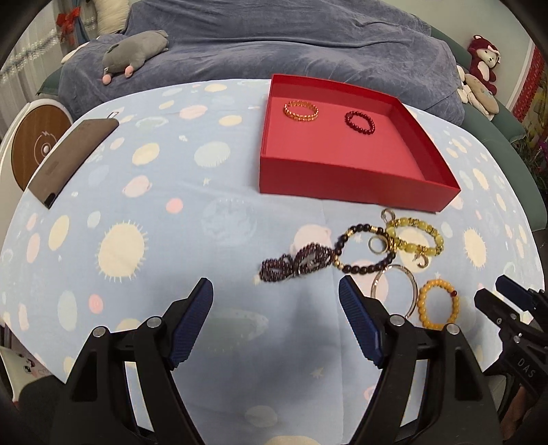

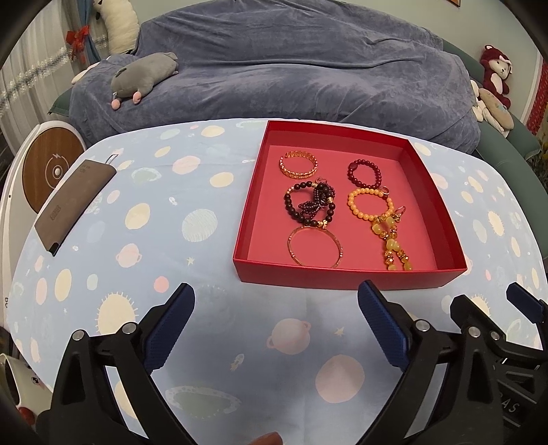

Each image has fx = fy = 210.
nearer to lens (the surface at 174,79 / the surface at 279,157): the surface at 279,157
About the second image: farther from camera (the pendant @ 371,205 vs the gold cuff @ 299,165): the gold cuff
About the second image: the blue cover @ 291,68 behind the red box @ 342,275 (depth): 24.9 inches
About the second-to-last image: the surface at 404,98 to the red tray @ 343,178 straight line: 37.8 inches
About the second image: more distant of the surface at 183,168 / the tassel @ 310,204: the surface at 183,168
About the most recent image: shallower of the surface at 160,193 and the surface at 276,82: the surface at 160,193
